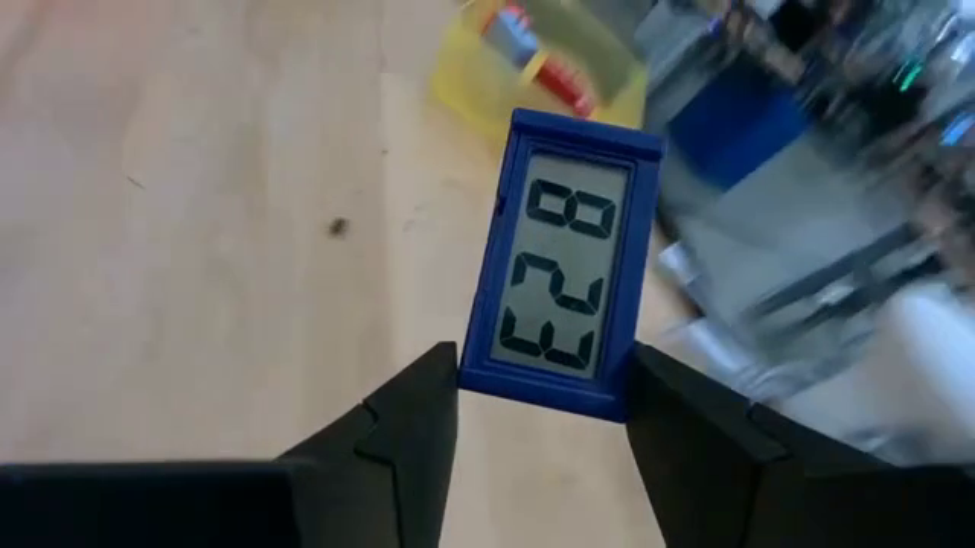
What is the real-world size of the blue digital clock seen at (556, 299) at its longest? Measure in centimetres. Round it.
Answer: around 6 cm
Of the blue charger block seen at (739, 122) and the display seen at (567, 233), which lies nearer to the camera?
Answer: the display
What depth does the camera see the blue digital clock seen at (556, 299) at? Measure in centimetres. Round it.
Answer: around 10 cm
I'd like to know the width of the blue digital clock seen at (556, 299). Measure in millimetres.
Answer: around 32 mm
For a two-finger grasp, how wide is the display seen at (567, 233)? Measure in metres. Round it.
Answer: around 0.02 m
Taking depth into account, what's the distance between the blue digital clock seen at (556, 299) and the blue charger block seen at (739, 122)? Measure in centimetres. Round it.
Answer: around 339 cm
